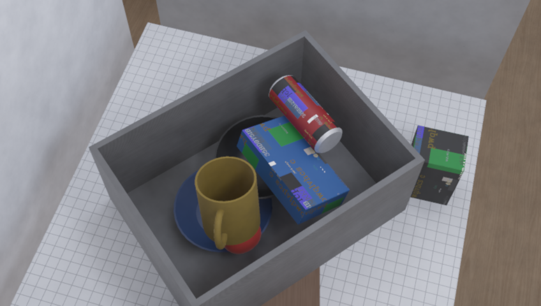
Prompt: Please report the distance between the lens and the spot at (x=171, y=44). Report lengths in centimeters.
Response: about 136.8 cm

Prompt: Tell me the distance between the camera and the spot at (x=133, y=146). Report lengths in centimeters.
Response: about 110.6 cm

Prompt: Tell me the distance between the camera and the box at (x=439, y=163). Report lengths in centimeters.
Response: about 109.8 cm

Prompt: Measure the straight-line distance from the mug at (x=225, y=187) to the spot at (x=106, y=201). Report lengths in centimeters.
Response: about 23.8 cm

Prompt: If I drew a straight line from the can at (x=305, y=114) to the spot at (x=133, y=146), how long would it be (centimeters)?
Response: about 27.2 cm

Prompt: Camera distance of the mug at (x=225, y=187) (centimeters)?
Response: about 108.7 cm

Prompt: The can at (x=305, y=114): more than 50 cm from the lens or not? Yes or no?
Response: yes

